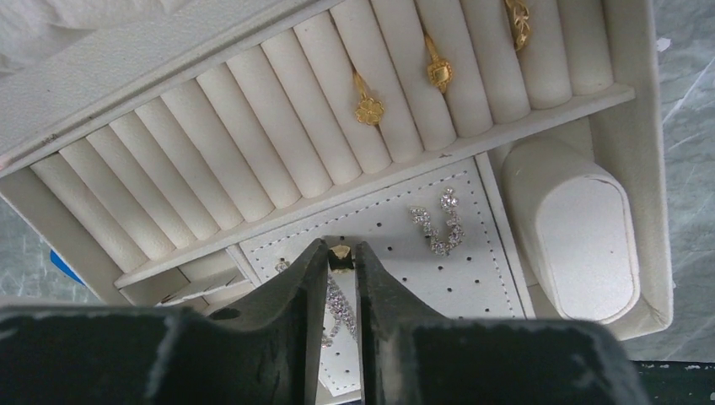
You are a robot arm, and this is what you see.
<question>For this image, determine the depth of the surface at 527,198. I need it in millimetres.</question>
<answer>134 mm</answer>
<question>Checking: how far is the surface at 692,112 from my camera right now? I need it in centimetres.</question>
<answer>19.0 cm</answer>
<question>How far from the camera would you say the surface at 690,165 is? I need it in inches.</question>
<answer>8.0 in</answer>
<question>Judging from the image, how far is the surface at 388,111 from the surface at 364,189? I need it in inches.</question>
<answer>1.2 in</answer>
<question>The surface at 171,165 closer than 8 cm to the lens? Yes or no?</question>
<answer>No</answer>
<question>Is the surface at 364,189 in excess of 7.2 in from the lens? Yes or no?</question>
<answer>No</answer>
